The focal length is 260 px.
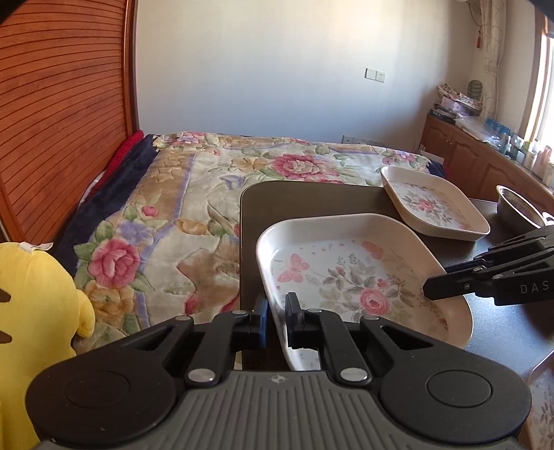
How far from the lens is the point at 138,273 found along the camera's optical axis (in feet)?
1.431

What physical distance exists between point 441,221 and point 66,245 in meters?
0.646

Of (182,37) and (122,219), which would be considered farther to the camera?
(182,37)

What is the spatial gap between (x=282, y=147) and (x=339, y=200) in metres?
0.880

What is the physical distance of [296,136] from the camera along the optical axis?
1.805 metres

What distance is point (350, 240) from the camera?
217 mm

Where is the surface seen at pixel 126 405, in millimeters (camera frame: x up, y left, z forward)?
(-37, 34, 42)

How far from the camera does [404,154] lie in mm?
1180

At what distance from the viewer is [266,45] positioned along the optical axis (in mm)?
1344

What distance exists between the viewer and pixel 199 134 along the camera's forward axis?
1073 millimetres

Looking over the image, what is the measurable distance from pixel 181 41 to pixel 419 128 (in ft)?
6.370

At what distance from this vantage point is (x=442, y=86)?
1496 millimetres

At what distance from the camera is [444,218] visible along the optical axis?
271 mm

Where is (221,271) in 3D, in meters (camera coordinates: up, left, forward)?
(-0.059, 0.111, 0.489)

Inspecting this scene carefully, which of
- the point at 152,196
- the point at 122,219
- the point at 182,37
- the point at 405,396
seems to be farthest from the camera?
the point at 182,37

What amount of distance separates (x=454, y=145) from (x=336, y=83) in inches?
38.19

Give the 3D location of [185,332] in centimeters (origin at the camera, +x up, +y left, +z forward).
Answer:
(-3.2, 3.3, 8.2)

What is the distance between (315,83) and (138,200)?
1522 millimetres

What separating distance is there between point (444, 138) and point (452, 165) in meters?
0.230

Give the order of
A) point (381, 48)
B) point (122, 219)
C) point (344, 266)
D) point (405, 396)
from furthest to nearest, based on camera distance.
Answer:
point (381, 48)
point (122, 219)
point (344, 266)
point (405, 396)

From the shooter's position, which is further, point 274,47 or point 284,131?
point 284,131

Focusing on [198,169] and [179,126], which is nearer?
[198,169]

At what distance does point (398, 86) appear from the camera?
1.562 m
